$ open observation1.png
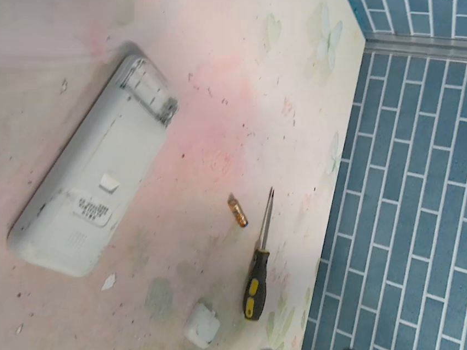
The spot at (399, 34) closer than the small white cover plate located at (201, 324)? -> No.
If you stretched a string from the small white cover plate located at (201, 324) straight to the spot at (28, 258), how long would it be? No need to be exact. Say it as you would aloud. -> Twenty-one centimetres.
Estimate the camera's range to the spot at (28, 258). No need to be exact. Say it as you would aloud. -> Twenty-three centimetres.
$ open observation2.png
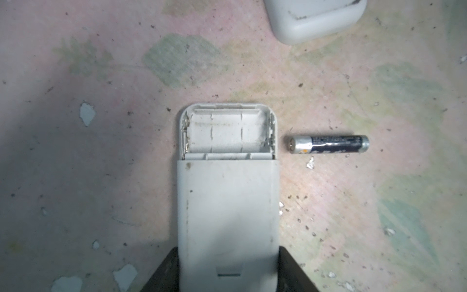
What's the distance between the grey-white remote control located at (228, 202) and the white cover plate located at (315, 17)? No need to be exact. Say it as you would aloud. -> Eleven centimetres.
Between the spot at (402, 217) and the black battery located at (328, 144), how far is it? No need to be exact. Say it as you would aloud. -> Seven centimetres.
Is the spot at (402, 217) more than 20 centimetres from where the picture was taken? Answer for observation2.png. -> No.
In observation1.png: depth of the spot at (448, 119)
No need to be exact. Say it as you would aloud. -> Seventy centimetres.
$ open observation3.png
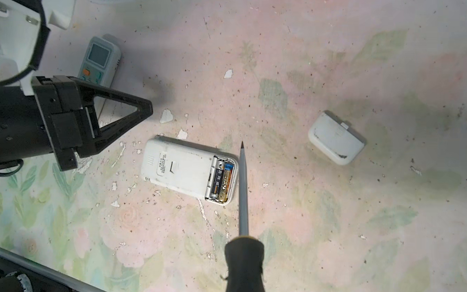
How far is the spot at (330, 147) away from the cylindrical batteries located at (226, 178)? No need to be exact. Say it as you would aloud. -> Twelve centimetres.
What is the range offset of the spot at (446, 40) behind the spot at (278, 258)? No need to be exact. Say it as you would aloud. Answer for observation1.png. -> Twelve centimetres.
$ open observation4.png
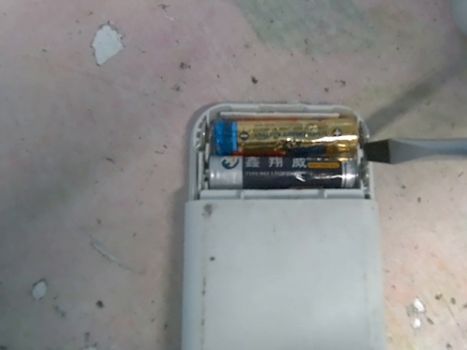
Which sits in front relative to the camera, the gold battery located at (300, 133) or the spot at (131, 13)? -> The gold battery located at (300, 133).
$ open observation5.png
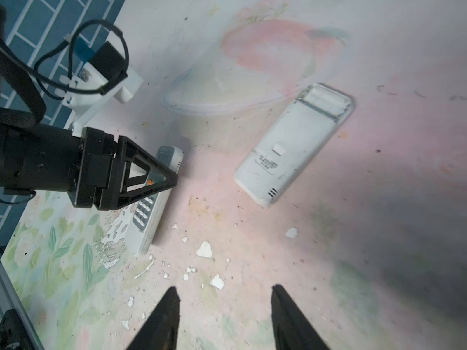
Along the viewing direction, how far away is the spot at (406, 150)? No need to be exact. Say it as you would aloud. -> Nineteen centimetres.
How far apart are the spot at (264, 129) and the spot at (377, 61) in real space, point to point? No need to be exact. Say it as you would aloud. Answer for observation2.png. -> Eight centimetres.
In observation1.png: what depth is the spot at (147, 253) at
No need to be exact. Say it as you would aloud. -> Thirty-three centimetres.
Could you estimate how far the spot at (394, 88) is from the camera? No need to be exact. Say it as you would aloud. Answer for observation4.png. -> Twelve centimetres.
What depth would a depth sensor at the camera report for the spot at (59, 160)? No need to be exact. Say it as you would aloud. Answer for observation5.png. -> Sixteen centimetres.
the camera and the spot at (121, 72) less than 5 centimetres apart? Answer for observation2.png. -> No.
